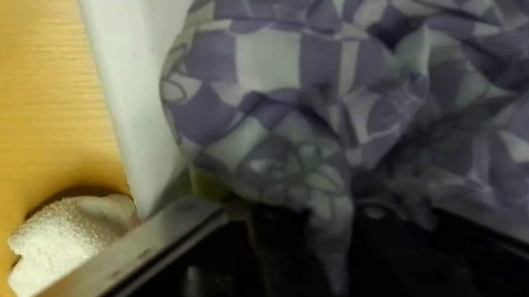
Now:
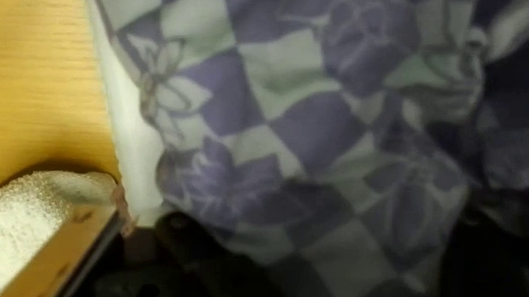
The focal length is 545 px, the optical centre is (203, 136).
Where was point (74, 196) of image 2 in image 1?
[98, 216]
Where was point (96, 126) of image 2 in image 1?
[112, 155]
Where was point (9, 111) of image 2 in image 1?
[37, 147]
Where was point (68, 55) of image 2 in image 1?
[85, 98]
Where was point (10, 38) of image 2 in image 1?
[35, 87]
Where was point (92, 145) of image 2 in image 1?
[108, 171]
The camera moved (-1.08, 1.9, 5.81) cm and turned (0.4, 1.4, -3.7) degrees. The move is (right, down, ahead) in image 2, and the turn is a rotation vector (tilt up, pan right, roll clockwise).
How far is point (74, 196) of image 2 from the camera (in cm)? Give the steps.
In image 1: (98, 216)
Lens distortion: small
Corrected for the turn = (98, 216) rotated by (-0.4, -1.4, 3.7) degrees = (79, 213)
Shift in y = 213 - 196 = 17 px
Pixels from centre = 213 - 136 = 77 px
Depth = (focal length * move down - pixels from centre * move ahead) / shift = (545 * 1.9 - 77 * 5.81) / 17 = (1035.5 - 447.37) / 17 = 588.13 / 17 = 34.6 cm
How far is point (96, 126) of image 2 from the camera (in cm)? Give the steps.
In image 1: (112, 155)
Lens distortion: small
Corrected for the turn = (112, 155) rotated by (-0.4, -1.4, 3.7) degrees = (97, 153)
Shift in y = 153 - 126 = 27 px
Pixels from centre = 153 - 136 = 17 px
Depth = (focal length * move down - pixels from centre * move ahead) / shift = (545 * 1.9 - 17 * 5.81) / 27 = (1035.5 - 98.77) / 27 = 936.73 / 27 = 34.7 cm
